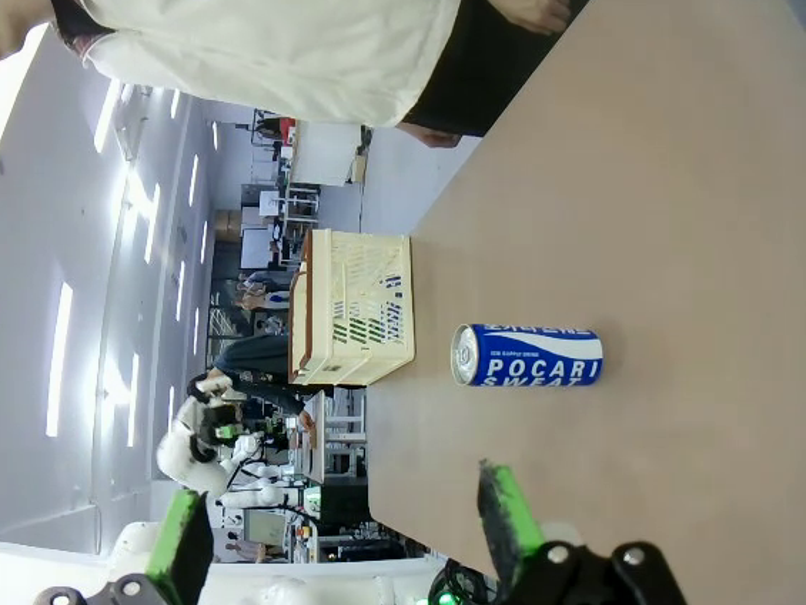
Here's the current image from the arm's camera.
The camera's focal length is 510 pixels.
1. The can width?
2.0 in
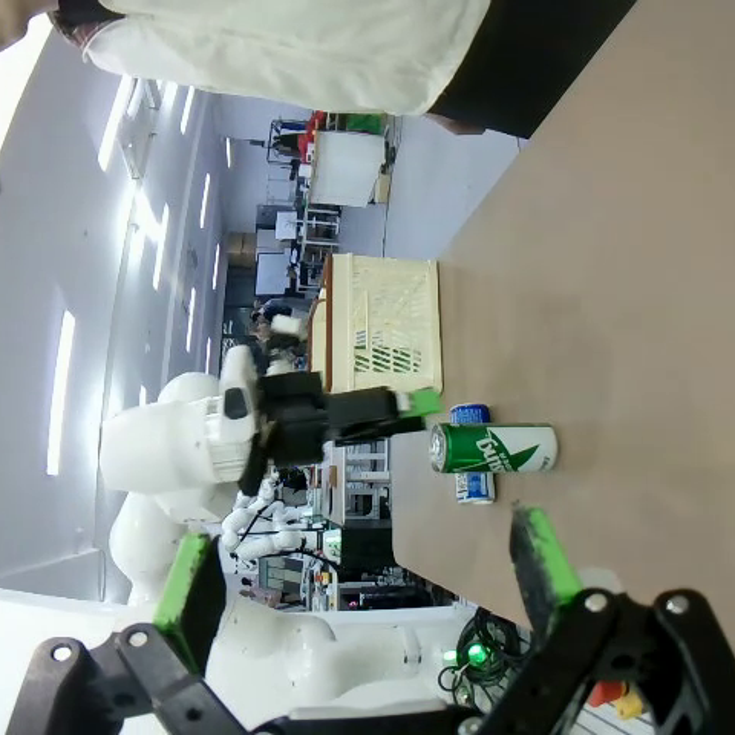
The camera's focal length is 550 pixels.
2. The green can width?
2.0 in
